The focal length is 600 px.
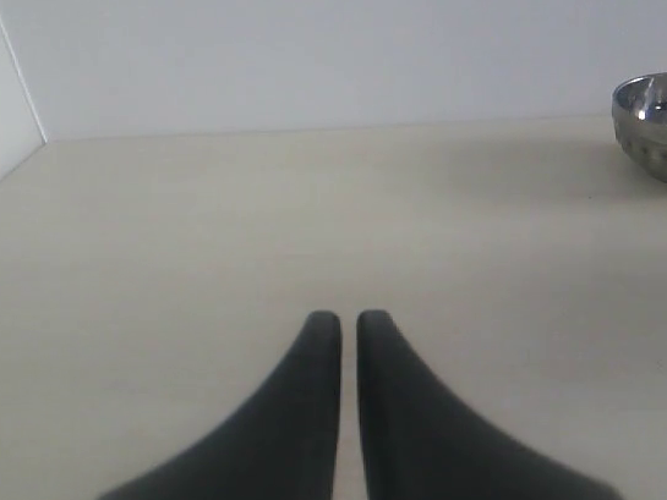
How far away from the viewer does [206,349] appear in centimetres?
39.3

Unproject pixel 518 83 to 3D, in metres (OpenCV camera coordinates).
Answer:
(0.194, -0.175, 0.621)

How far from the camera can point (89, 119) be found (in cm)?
68.9

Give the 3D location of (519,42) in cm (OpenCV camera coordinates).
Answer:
(18.8, -21.0, 59.6)

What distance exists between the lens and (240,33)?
613 mm

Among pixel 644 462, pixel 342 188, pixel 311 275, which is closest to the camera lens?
pixel 644 462

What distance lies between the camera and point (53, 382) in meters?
0.381

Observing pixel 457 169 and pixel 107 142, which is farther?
pixel 107 142

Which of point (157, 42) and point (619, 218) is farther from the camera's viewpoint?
point (157, 42)

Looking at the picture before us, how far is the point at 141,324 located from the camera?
41.9 cm

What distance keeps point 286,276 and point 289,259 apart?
0.84 inches

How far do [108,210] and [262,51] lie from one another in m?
0.225

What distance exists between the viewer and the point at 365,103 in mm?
648

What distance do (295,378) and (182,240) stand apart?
42.6 centimetres

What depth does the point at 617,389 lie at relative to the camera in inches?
13.24

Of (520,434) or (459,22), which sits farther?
(459,22)

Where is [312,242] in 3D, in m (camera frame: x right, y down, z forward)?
(-0.017, -0.006, 0.485)

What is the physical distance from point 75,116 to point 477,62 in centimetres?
45.0

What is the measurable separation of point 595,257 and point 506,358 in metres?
0.129

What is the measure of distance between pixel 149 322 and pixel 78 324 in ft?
0.161

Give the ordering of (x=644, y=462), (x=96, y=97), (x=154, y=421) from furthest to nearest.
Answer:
(x=96, y=97), (x=154, y=421), (x=644, y=462)

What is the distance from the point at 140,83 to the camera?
0.656 m

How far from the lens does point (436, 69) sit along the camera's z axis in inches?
24.39
